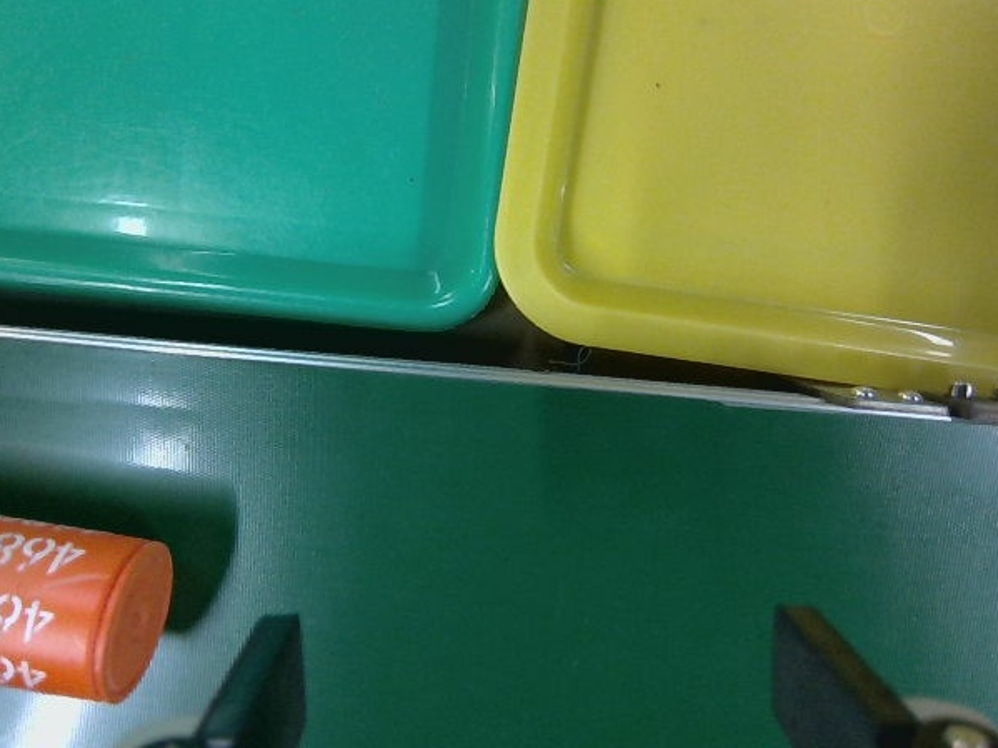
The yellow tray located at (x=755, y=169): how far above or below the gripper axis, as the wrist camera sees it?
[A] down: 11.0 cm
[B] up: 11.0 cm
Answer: B
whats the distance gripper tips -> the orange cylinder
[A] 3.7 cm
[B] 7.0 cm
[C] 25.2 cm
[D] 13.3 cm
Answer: D
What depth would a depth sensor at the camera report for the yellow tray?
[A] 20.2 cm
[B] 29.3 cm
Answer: B
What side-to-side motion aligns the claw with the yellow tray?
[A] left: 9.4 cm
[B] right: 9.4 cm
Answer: B
